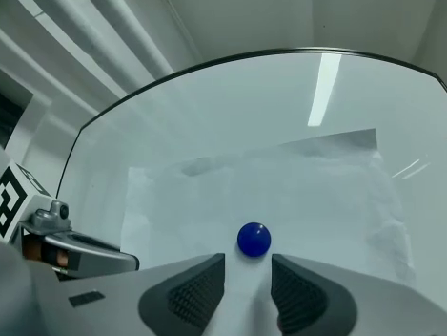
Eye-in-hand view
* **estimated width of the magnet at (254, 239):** 3 cm
